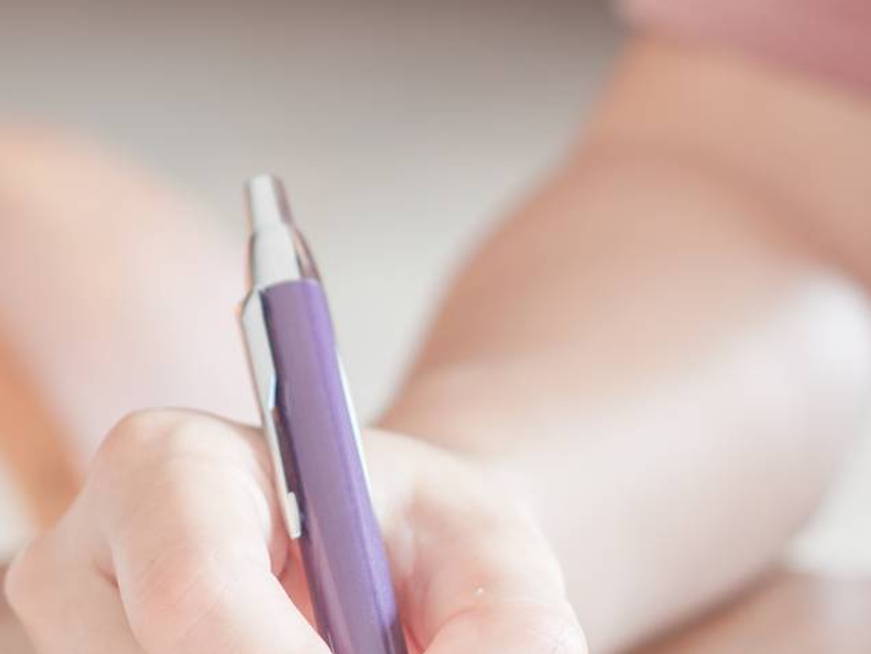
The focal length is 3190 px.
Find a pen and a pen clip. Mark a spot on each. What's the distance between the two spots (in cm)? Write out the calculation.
Pen: at (346, 563), depth ≈ 49.7 cm
Pen clip: at (269, 406), depth ≈ 51.1 cm
Gap in the image plane ≈ 2.8 cm
Depth gap = 51.1 - 49.7 = 1.4 cm
Total distance = √(gap in the image plane² + depth gap²) = √(2.8² + 1.4²) = 3.1 cm
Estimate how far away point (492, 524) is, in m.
0.508
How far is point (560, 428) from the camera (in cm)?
65.5
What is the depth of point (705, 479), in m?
0.683
